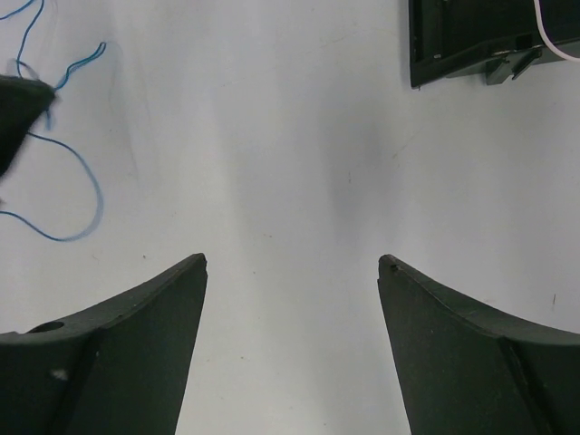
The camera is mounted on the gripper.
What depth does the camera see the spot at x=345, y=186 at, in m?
About 0.295 metres
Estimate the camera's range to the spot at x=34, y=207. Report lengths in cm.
About 41.5 centimetres
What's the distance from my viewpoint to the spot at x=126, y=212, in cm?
About 37.1 centimetres
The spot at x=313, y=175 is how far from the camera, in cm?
About 30.2 centimetres
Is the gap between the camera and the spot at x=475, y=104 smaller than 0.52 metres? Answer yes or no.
Yes
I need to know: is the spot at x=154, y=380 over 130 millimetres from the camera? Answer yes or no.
No
